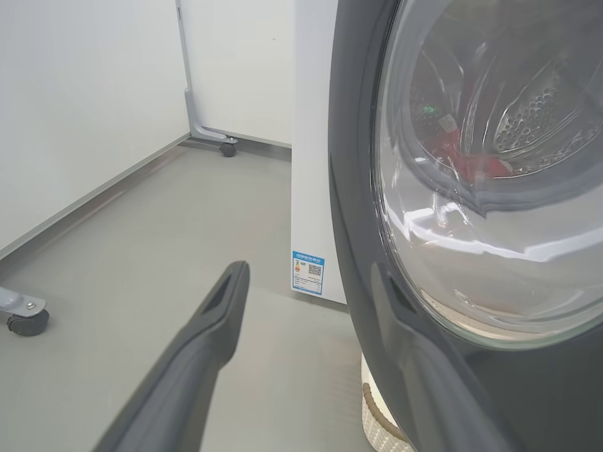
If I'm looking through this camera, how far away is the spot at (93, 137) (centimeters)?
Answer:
80.8 cm
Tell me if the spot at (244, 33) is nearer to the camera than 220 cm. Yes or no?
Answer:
Yes
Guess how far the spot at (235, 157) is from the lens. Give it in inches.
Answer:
45.3 in
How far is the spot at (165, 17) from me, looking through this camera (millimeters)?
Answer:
893 mm
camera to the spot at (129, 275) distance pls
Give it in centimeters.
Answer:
69.7 cm
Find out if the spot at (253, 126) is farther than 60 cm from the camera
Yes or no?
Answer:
Yes
